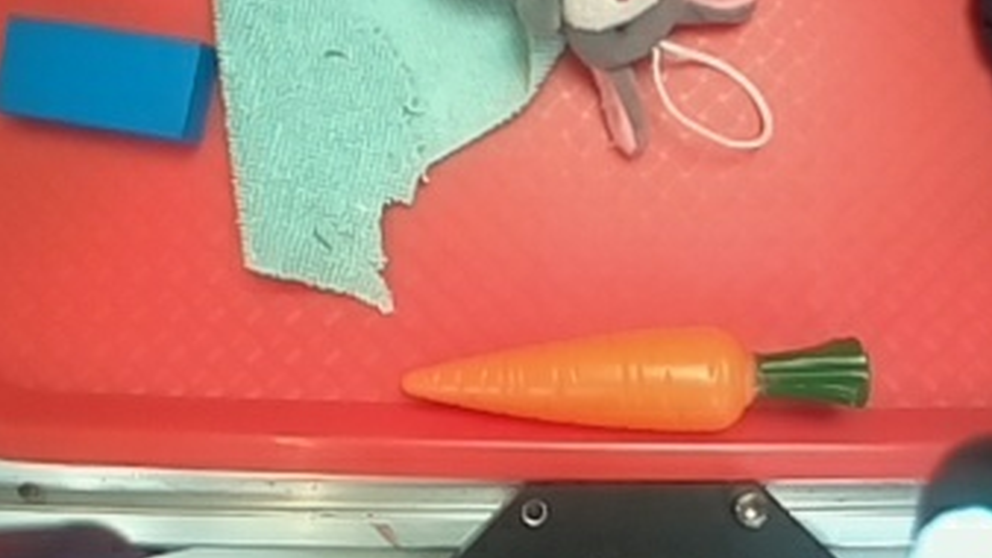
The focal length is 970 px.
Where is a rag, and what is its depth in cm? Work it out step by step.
Position in the image: (356, 74)
Endpoints: (227, 109), (545, 78)
Size in the image = sqrt((545 - 227)**2 + (109 - 78)**2) = 320 px
Actual size ~ 9.2 cm
Depth = focal length * actual size / size in the image = 970 * 9.2 / 320 = 27.9 cm
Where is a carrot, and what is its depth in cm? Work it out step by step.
Position in the image: (635, 380)
Endpoints: (403, 381), (870, 381)
Size in the image = 870 - 403 = 467 px
Actual size ~ 12.5 cm
Depth = focal length * actual size / size in the image = 970 * 12.5 / 467 = 26.0 cm
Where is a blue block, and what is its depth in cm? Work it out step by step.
Position in the image: (104, 77)
Endpoints: (97, 129), (111, 30)
Size in the image = sqrt((111 - 97)**2 + (129 - 30)**2) = 100 px
Actual size ~ 2.9 cm
Depth = focal length * actual size / size in the image = 970 * 2.9 / 100 = 28.1 cm
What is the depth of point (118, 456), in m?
0.263
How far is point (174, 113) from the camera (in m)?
0.272
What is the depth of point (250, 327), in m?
0.275
